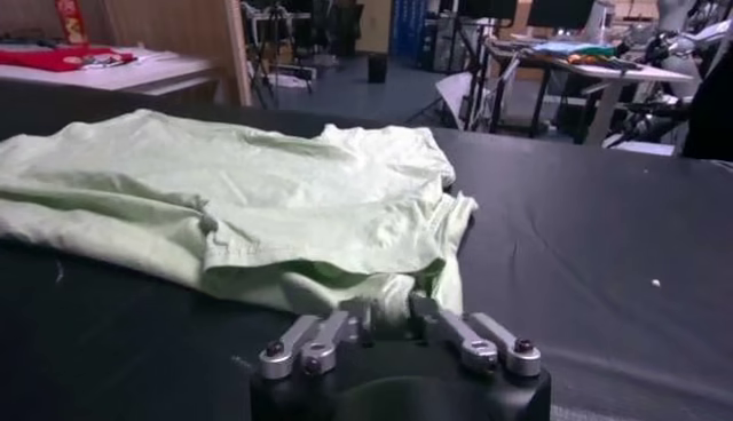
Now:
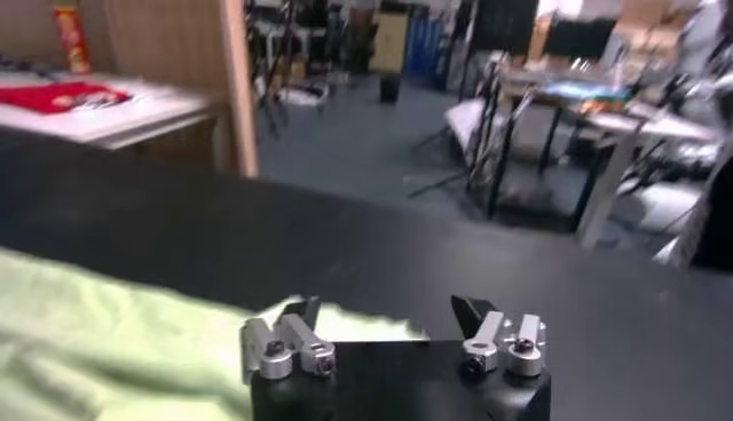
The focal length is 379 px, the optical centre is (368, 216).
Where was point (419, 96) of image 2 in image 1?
[407, 75]
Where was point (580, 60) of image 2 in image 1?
[564, 30]
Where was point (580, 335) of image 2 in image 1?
[576, 193]
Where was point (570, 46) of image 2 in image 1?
[555, 9]
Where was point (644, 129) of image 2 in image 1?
[628, 73]
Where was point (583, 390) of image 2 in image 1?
[581, 222]
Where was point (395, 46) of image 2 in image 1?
[381, 27]
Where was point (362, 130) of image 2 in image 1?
[353, 109]
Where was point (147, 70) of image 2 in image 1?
[143, 41]
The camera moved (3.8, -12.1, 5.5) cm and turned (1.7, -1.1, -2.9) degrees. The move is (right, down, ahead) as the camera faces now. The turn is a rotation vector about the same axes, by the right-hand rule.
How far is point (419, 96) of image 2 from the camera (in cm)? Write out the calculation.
Match in image 1: (407, 75)
Lens distortion: small
Without the rotation = (407, 75) rotated by (-1.7, 1.1, 2.9) degrees = (421, 90)
Shift in y = 90 - 96 = -6 px, too small to triangulate
Estimated depth: about 572.8 cm
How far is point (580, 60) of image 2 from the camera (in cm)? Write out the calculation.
Match in image 1: (564, 30)
Lens distortion: small
Without the rotation = (564, 30) rotated by (-1.7, 1.1, 2.9) degrees = (579, 52)
Shift in y = 52 - 60 = -8 px, too small to triangulate
Estimated depth: about 338.8 cm
